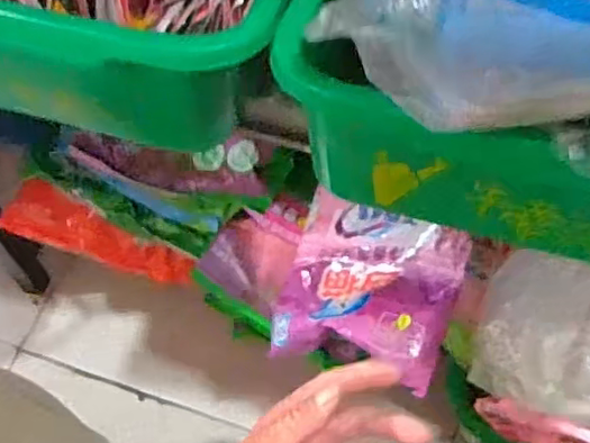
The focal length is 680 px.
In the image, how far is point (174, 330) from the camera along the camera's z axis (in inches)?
37.35

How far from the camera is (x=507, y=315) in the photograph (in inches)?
20.97

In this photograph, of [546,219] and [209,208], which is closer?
[546,219]

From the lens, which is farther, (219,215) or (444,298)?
(219,215)

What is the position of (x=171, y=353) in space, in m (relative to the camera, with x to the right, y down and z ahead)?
(-0.170, 0.182, 0.940)

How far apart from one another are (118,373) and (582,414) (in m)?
0.608

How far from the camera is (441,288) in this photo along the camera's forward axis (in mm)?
535

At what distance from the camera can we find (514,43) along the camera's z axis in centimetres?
21.4

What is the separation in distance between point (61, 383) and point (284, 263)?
40.9 centimetres

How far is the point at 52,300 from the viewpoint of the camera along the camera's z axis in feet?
3.189

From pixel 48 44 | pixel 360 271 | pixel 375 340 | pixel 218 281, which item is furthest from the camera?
pixel 218 281

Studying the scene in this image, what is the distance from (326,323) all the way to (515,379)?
14.9 cm

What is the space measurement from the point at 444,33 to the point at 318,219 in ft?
1.366

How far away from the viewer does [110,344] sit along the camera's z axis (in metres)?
0.927

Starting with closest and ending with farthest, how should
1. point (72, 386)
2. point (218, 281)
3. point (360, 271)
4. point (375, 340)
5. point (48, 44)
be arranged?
point (48, 44) → point (375, 340) → point (360, 271) → point (218, 281) → point (72, 386)

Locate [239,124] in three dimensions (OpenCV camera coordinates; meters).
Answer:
(-0.039, -0.070, 0.487)

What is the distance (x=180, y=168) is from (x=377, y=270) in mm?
205

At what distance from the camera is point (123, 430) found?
0.868 metres

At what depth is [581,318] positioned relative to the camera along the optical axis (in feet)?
1.756

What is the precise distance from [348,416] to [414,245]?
18.5cm

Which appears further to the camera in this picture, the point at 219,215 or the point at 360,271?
the point at 219,215

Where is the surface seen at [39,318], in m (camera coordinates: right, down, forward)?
(-0.359, 0.137, 0.960)

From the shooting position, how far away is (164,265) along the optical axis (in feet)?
2.561
